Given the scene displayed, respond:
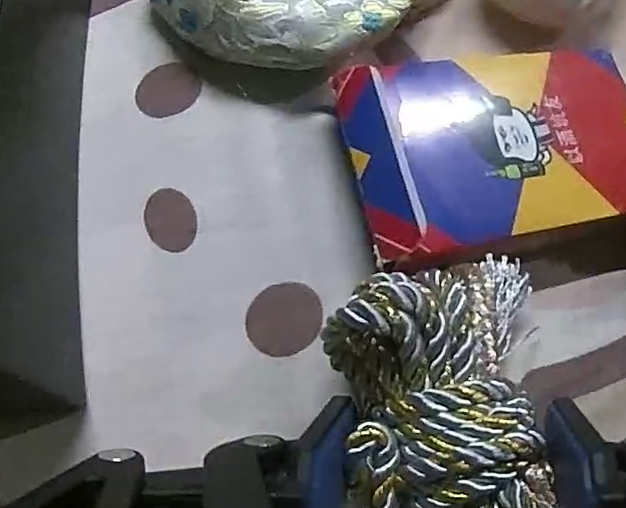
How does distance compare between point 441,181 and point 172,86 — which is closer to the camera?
point 441,181

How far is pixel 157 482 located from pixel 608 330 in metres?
0.138

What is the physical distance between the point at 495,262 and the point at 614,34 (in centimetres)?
12.1

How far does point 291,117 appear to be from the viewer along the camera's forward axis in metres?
0.200

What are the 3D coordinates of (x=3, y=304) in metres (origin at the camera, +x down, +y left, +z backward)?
(0.010, 0.064, -0.125)

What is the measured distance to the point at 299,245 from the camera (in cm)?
18.6

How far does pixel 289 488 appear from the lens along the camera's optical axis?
4.18 inches

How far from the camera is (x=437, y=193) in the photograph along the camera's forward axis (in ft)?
0.561

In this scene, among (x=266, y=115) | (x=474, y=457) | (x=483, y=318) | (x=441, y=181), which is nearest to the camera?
(x=474, y=457)

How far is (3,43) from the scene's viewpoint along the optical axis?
5.29 inches

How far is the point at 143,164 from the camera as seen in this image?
0.637 ft

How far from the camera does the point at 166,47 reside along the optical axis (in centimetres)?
20.9

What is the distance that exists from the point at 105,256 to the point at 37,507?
0.352 ft

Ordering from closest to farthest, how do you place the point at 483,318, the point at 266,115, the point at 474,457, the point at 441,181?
the point at 474,457 → the point at 483,318 → the point at 441,181 → the point at 266,115

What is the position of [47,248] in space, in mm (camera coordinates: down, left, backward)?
(-1, 68, -159)

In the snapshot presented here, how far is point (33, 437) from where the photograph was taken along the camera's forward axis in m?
0.166

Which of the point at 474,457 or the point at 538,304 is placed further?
the point at 538,304

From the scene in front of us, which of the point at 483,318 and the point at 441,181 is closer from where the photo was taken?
the point at 483,318

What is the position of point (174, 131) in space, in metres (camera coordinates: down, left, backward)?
(-0.037, 0.043, -0.198)

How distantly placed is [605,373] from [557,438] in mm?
65

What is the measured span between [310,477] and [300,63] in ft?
0.411

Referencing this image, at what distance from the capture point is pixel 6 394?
0.140m
